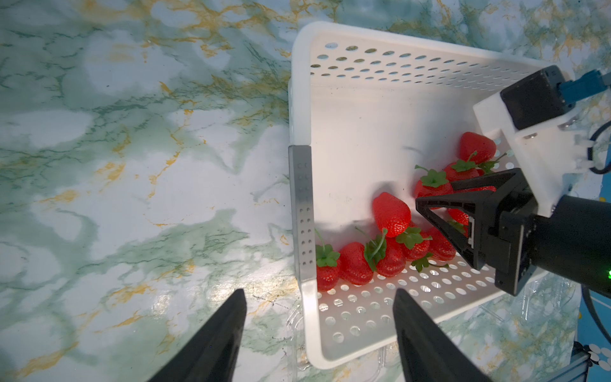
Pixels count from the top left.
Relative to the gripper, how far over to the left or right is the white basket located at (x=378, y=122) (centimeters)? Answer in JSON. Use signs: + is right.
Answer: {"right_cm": 7.1}
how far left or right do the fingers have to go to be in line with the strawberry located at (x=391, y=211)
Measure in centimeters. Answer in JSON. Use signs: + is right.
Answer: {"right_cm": 8.2}
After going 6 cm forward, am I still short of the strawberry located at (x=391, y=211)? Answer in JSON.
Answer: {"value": true}
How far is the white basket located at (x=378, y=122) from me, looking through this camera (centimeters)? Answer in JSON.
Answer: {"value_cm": 23.7}
